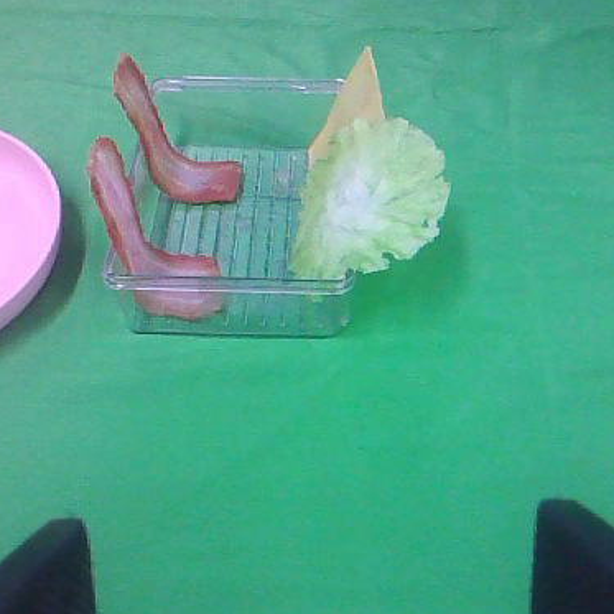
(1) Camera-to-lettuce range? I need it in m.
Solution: 0.446 meters, roughly.
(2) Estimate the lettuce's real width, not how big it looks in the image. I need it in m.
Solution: Looks like 0.085 meters.
